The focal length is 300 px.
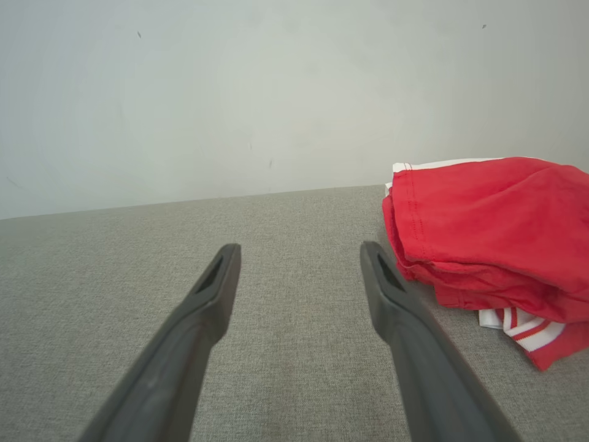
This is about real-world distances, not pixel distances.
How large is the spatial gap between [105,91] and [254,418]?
61.4 cm

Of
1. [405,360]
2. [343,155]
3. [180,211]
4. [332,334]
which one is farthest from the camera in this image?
[343,155]

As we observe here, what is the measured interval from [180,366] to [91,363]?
194 mm

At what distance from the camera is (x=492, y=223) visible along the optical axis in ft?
0.630

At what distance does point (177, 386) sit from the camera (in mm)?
61

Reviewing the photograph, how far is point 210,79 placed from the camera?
53.9cm

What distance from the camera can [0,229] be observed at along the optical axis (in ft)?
1.372

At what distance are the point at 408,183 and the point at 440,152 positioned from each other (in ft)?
1.150

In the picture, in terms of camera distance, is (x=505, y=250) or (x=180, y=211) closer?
(x=505, y=250)

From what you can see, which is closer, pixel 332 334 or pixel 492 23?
pixel 332 334

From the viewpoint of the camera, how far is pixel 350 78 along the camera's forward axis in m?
0.514

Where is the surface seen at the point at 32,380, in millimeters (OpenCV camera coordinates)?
(-179, 109, 200)

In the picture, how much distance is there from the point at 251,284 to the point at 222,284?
0.169 meters

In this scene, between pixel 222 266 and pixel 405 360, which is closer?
pixel 405 360

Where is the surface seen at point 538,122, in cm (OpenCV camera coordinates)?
(43.0, -17.4, 51.0)

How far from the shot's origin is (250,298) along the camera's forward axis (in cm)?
24.0

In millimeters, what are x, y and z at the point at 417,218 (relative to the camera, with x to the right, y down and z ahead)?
(88, -2, 211)

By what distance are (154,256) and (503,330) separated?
0.308m

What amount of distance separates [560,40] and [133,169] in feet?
2.551

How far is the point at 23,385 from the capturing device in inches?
7.78

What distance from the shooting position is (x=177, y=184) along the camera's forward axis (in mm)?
627

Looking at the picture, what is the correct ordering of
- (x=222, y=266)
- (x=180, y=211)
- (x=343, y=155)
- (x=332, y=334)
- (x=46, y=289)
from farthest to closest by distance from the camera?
1. (x=343, y=155)
2. (x=180, y=211)
3. (x=46, y=289)
4. (x=332, y=334)
5. (x=222, y=266)

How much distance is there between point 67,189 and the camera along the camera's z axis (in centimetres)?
65.0
